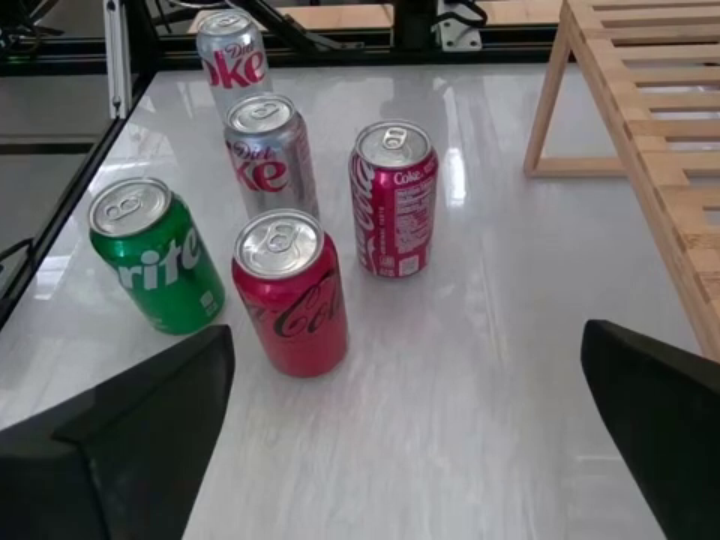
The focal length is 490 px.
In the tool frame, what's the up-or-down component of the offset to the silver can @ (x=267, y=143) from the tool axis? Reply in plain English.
Roughly 0.6 inches up.
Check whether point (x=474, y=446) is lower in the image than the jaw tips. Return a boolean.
True.
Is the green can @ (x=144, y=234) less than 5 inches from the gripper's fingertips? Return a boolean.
False
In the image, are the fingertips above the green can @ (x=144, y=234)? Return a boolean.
False.
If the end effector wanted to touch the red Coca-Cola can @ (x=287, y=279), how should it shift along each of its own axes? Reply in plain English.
It's 2.1 inches to the left, 1.9 inches down and 6.4 inches forward.
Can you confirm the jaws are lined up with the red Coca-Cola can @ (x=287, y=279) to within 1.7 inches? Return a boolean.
False
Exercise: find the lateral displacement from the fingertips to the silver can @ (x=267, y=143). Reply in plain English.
Estimate: 3.3 inches to the left.
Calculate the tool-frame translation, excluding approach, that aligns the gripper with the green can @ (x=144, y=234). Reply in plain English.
The alignment correction needed for the green can @ (x=144, y=234) in the gripper's frame is 5.9 inches to the left and 1.3 inches down.
